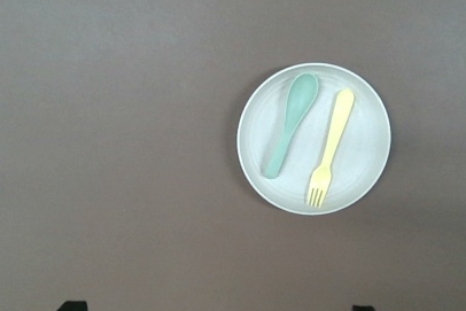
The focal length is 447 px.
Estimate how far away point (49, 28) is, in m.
0.574
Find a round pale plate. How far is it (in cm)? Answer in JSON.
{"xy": [368, 128], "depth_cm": 59.2}
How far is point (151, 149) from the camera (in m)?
0.604
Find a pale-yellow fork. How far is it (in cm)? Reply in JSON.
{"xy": [329, 146], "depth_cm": 59.3}
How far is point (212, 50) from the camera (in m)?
0.580
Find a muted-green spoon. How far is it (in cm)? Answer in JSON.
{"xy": [290, 123], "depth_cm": 58.3}
